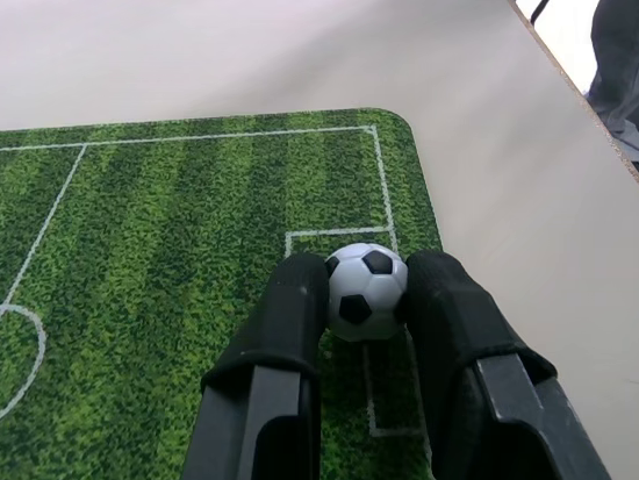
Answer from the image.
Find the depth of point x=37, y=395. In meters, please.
Point x=37, y=395 sits about 0.111 meters away.
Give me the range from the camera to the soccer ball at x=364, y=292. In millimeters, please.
92 millimeters from the camera.
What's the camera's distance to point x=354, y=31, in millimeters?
Depth: 229 millimeters.
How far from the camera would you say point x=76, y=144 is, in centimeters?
Looks like 18.1 centimeters.
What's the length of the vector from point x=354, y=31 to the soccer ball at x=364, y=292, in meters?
About 0.179 meters, straight-line.
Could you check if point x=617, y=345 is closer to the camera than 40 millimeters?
no
